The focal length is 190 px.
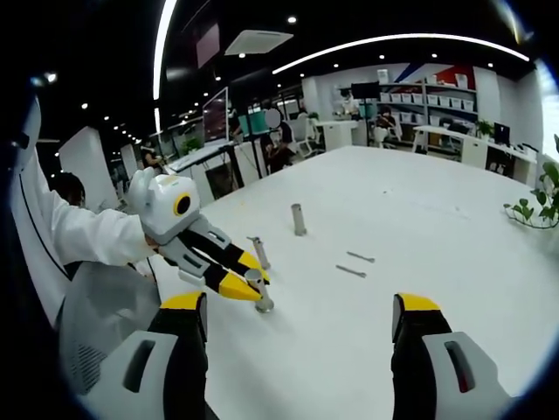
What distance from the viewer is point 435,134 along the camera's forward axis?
3186 mm

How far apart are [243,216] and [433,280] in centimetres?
46.3

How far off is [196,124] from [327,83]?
409.7 cm

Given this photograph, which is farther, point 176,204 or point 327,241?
point 327,241

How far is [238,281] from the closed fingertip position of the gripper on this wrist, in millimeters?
88

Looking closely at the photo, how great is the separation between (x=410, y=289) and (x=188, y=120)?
5601 mm

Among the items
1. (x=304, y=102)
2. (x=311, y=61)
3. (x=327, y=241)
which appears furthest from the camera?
(x=304, y=102)

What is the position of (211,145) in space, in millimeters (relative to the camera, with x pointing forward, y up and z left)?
(819, 341, 389)

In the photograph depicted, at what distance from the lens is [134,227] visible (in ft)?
0.624

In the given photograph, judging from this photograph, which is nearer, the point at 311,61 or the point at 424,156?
the point at 424,156

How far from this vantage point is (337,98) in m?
4.606

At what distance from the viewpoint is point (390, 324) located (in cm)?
17.9

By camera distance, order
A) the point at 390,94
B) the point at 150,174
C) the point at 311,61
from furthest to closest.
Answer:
the point at 311,61
the point at 390,94
the point at 150,174

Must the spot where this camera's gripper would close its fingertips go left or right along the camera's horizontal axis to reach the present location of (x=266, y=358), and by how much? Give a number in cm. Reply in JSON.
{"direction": "left", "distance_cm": 3.2}

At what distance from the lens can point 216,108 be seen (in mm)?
688

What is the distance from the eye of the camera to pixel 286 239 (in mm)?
378

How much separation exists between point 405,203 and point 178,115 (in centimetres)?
553.5

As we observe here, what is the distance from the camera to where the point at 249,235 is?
0.412 m

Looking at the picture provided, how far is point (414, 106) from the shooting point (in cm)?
336.4

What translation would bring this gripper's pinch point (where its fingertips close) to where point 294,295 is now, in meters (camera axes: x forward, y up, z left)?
(0.130, -0.057, -0.002)

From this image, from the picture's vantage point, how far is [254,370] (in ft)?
0.521

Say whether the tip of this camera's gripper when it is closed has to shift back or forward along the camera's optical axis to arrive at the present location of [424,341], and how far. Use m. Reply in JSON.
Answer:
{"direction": "back", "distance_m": 0.059}

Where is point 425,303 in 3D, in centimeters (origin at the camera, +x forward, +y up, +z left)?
(10.5, -6.9, -10.6)

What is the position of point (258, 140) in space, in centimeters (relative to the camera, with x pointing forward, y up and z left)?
(212.8, 90.4, 38.4)

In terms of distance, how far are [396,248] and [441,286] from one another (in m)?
0.113

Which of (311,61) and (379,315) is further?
(311,61)

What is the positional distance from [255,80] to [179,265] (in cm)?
199.7
